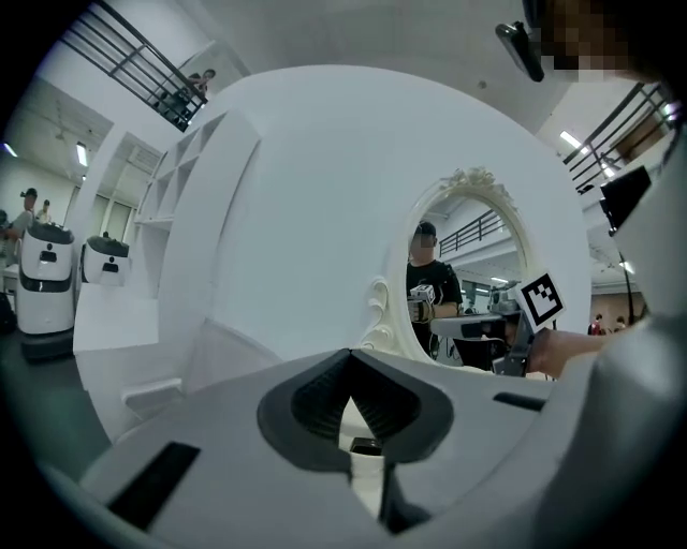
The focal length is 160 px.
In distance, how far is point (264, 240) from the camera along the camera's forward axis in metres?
0.62

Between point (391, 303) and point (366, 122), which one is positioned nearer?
point (391, 303)

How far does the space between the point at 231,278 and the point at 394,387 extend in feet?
2.56

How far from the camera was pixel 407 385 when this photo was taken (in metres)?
0.06

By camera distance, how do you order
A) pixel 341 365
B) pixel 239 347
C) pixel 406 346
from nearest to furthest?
pixel 341 365, pixel 406 346, pixel 239 347

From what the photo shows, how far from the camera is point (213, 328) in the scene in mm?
547

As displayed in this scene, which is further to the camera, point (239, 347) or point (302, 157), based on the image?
point (302, 157)

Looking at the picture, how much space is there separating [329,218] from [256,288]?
0.40 m

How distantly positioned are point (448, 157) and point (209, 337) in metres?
1.21

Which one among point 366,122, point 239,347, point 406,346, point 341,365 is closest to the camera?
point 341,365

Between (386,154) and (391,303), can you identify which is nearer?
(391,303)

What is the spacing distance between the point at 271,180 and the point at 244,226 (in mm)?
250

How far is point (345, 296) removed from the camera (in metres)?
0.53

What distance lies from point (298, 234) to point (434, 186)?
49.4cm

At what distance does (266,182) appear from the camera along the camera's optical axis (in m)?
0.67

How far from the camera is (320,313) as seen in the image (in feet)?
1.77

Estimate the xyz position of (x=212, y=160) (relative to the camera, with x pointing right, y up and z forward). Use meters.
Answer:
(-0.601, 0.509, 0.519)

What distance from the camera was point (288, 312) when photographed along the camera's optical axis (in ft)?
1.85

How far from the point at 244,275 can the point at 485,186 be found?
0.97 m

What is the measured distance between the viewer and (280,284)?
1.908 ft

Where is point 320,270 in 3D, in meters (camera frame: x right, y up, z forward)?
(-0.085, 0.006, 0.556)

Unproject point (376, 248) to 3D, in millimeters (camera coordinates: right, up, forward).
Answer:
(102, 80, 522)

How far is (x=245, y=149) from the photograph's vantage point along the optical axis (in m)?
0.67
